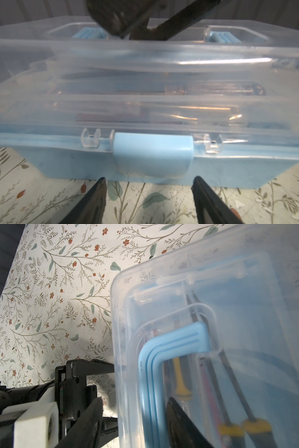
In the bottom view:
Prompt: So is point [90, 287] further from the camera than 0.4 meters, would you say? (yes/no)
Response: No.

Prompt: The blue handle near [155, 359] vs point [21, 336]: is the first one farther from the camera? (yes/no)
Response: No.

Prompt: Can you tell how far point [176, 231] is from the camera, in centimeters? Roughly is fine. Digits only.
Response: 23

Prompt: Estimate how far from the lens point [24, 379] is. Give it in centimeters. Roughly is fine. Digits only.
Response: 32

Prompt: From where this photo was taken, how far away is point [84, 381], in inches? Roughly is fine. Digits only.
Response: 7

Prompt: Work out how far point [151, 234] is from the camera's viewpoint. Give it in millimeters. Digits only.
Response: 249

